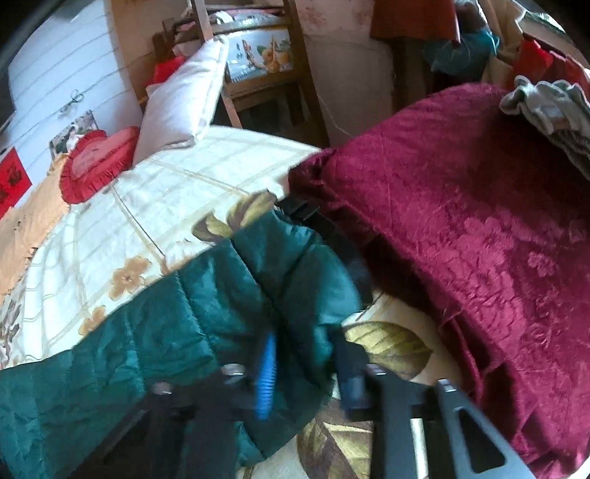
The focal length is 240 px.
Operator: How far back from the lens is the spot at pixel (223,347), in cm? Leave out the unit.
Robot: 10.7
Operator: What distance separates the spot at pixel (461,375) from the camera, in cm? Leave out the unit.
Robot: 9.4
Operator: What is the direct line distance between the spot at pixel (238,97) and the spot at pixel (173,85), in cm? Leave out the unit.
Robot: 23.5
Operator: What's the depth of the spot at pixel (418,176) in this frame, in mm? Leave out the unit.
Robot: 180
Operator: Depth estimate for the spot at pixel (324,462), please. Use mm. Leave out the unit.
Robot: 76
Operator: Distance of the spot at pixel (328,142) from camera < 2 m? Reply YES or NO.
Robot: YES
